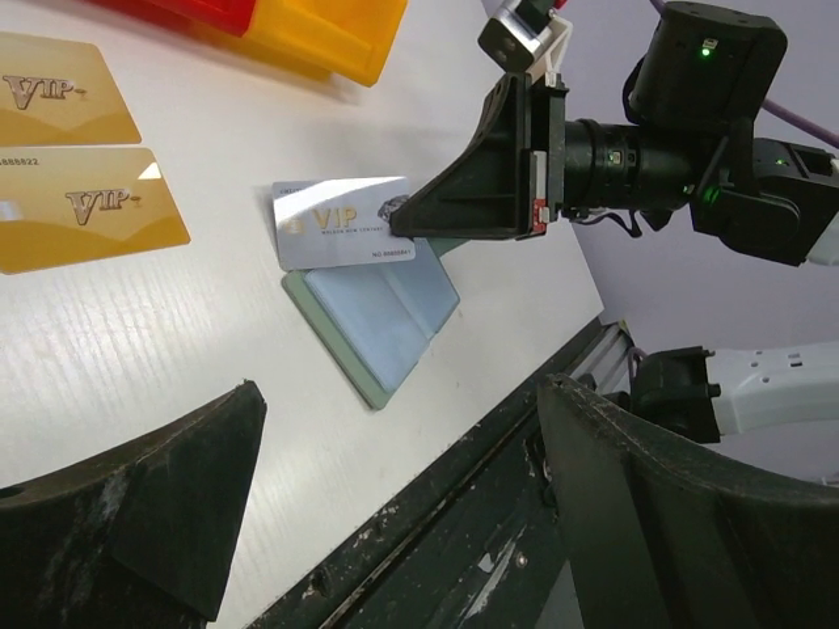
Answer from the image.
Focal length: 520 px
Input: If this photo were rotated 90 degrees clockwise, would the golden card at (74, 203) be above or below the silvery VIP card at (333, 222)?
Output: Above.
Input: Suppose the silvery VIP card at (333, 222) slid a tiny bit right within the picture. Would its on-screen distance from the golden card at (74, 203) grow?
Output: Yes.
